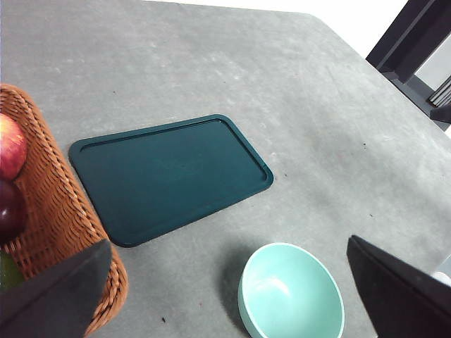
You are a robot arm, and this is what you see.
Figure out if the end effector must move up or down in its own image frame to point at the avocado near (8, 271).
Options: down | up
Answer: down
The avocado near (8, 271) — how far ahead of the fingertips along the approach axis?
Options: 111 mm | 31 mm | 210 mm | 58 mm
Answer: 111 mm
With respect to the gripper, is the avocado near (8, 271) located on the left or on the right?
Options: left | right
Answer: left
